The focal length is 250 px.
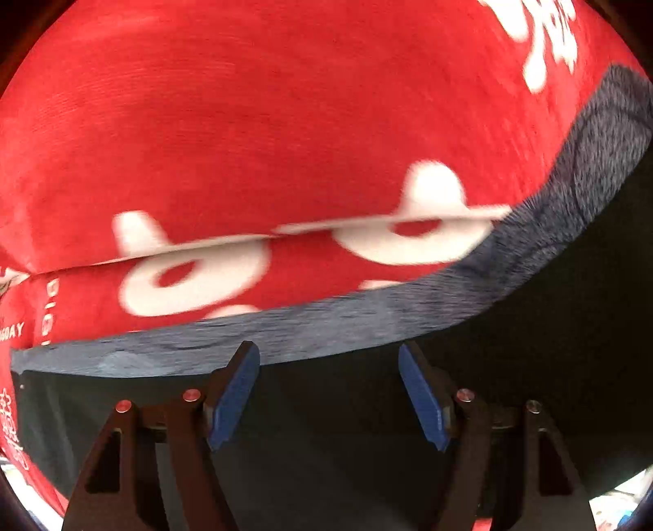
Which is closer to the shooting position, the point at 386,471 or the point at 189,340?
the point at 386,471

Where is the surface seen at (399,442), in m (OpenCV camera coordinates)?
(0.039, 0.092, 0.114)

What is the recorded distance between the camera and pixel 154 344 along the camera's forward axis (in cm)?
14.0

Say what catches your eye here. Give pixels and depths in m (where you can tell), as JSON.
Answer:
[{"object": "grey patterned waistband", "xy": [367, 322], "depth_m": 0.138}, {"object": "red blanket", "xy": [285, 122]}]

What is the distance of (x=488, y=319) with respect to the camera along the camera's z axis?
5.40 inches

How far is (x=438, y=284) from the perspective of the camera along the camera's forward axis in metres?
0.135

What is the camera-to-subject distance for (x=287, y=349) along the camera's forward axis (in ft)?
0.465

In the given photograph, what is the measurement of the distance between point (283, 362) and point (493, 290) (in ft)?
0.460

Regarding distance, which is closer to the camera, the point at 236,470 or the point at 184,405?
the point at 184,405

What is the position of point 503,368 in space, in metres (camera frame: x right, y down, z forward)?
(0.107, 0.056, 0.121)

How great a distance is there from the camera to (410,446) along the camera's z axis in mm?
112

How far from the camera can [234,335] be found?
138 millimetres

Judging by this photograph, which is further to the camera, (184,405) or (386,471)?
(386,471)

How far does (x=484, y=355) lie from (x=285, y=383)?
12.2 centimetres

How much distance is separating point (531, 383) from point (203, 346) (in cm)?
21.2

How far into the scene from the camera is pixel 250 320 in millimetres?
136

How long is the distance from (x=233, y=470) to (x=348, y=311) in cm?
12.7

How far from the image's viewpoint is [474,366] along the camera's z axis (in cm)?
12.5
